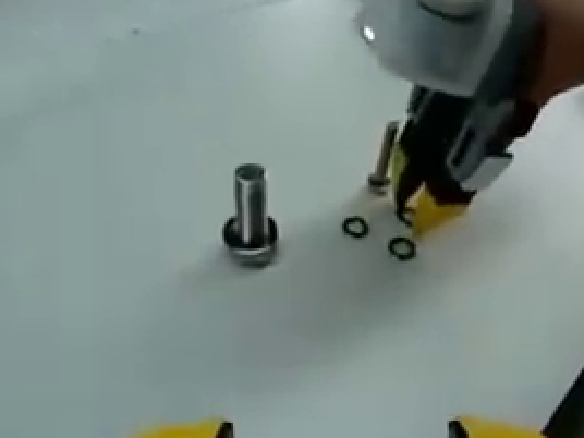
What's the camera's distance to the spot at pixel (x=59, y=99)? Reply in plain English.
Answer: I'd say 0.428m.
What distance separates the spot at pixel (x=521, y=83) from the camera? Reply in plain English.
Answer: Approximately 0.208m.
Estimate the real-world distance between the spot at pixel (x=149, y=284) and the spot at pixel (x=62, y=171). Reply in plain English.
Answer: Best guess: 0.148m.
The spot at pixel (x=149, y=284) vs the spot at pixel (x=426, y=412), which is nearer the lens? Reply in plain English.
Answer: The spot at pixel (x=426, y=412) is closer to the camera.
